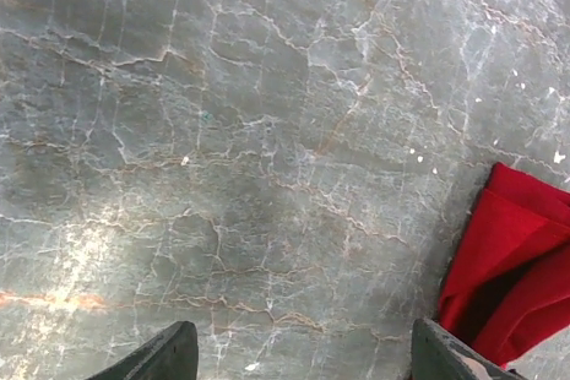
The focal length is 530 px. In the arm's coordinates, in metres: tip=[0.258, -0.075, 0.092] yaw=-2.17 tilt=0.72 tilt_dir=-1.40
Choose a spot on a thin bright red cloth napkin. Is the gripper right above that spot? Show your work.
Thin bright red cloth napkin: pixel (547, 264)
Going straight down, the gripper lands at: (191, 243)
Error right in the image ≈ 0.189 m
Error up in the image ≈ -0.039 m
Image right, in the arm's axes = (cos(yaw), sin(yaw)) = (cos(-2.17), sin(-2.17)) = (-0.564, -0.826)
Image up, in the arm's axes = (-sin(yaw), cos(yaw)) = (0.826, -0.564)
Move = error right * image right + error up * image up = 0.189 * (-0.564, -0.826) + (-0.039) * (0.826, -0.564) = (-0.139, -0.134) m
New position = tip + move = (0.258, -0.075) + (-0.139, -0.134) = (0.119, -0.209) m
Length of the move = sqrt((-0.139)^2 + (-0.134)^2) = 0.193 m
Lined up (within 0.02 m)? 0.193 >= 0.02, so no
